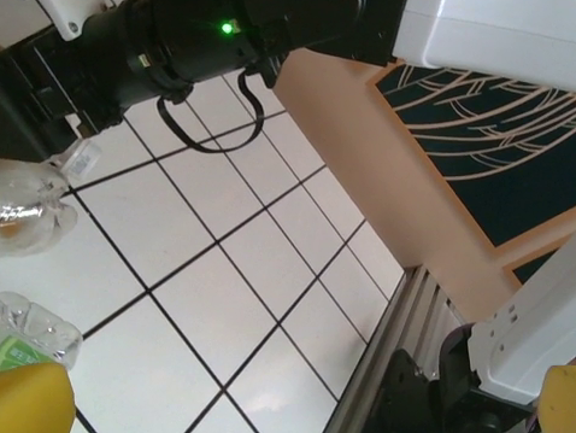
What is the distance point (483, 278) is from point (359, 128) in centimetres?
30.4

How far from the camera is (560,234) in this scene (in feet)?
2.19

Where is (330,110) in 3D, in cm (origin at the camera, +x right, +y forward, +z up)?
(6.7, 74.7, 16.7)

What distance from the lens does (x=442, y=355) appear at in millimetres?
469

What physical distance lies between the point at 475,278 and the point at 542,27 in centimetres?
58.3

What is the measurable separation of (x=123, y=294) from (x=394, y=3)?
0.28 m

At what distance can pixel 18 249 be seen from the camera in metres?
0.33

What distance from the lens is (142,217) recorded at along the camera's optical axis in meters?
0.42

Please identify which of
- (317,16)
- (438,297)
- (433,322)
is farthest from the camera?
(438,297)

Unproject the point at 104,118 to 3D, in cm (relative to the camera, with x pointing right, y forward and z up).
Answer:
(-11.4, 29.7, 6.1)

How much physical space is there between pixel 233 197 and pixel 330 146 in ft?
0.96

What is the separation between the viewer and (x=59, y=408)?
9.2 centimetres

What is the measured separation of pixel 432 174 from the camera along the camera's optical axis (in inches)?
28.20

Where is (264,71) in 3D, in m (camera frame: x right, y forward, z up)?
(-0.013, 0.273, 0.083)

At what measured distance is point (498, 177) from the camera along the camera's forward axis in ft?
2.22

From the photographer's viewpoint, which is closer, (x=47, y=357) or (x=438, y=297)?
(x=47, y=357)

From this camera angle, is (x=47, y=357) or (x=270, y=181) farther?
(x=270, y=181)

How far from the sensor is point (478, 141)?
672mm

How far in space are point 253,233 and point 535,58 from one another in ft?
1.11

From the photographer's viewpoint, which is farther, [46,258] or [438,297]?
[438,297]

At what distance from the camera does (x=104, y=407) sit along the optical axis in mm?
316

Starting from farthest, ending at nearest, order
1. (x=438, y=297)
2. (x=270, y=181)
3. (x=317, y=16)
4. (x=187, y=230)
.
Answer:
1. (x=438, y=297)
2. (x=270, y=181)
3. (x=187, y=230)
4. (x=317, y=16)

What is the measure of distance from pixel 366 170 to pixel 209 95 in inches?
11.45
